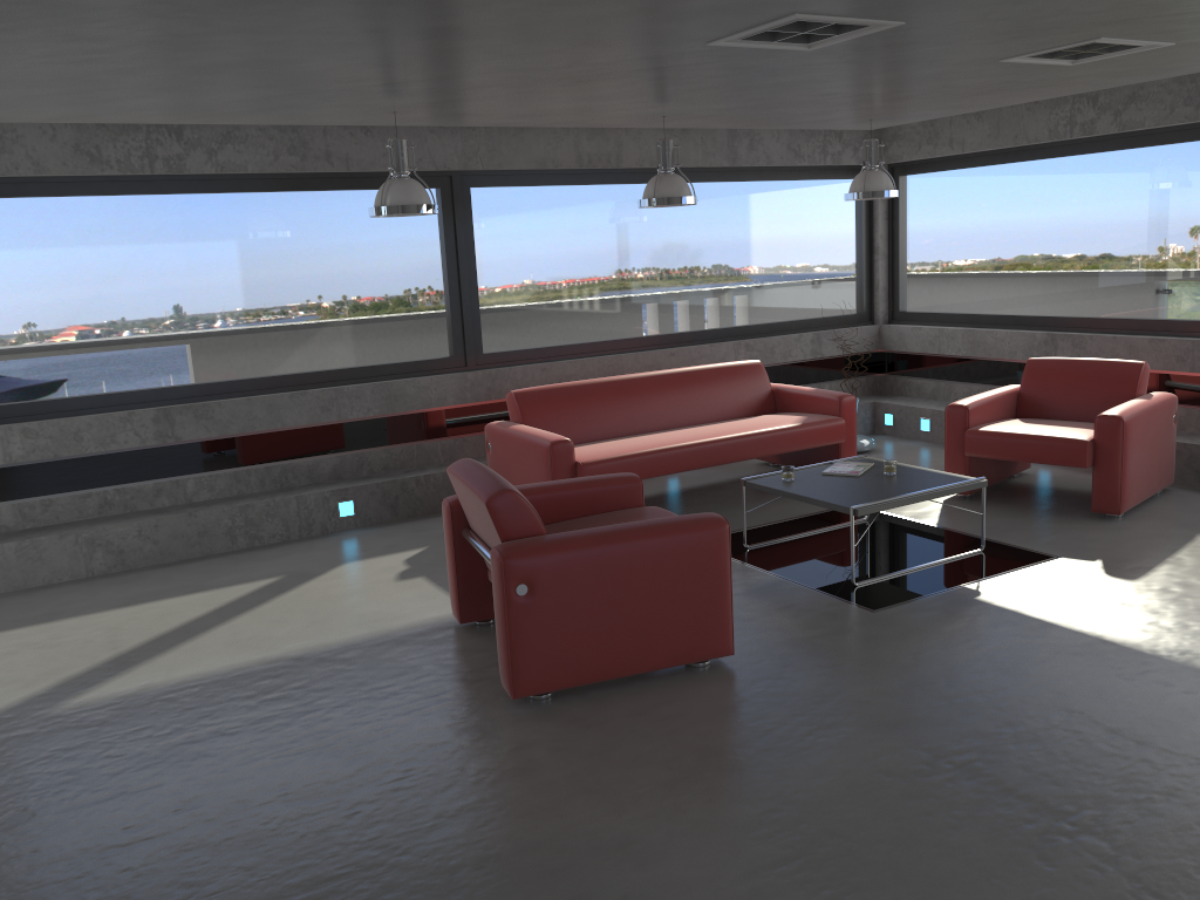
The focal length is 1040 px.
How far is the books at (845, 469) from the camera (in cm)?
635.0
